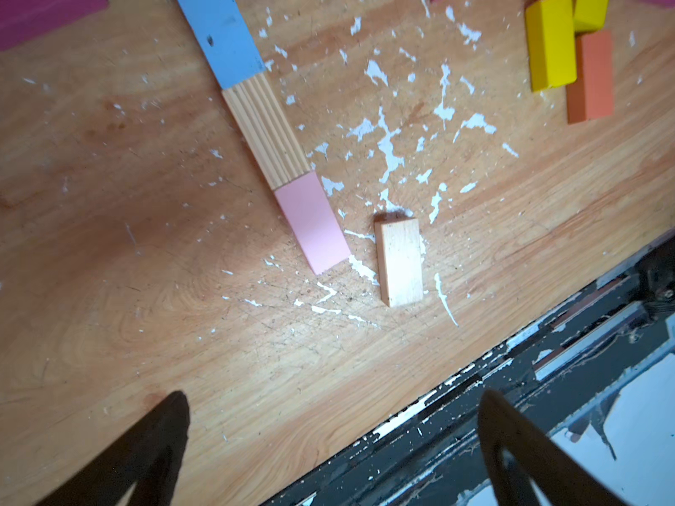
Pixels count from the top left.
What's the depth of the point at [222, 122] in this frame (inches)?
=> It's roughly 6.9 inches from the lens.
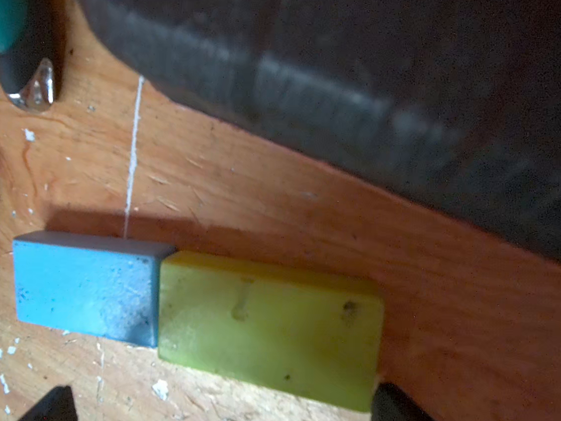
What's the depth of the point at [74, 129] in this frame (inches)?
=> It's roughly 4.4 inches from the lens.
